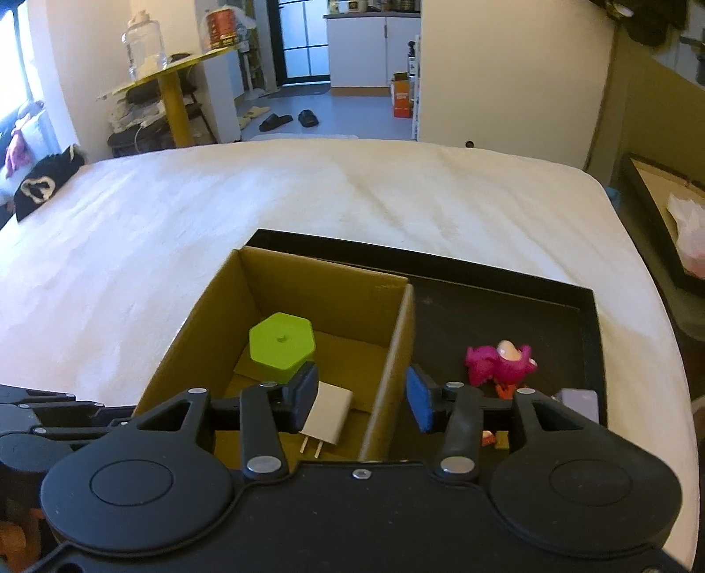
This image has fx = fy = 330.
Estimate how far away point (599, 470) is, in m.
0.046
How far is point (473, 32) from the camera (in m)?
1.056
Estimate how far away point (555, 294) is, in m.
0.337
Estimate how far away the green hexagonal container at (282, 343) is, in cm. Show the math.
Actual size ≈ 5.6 cm
Opposite edges: (258, 364), (309, 321)
Size in the image = √((309 - 258)² + (364 - 321)²) = 67 px
Depth = focal length · actual size / size in the image = 330 · 5.6 / 67 = 27.6 cm
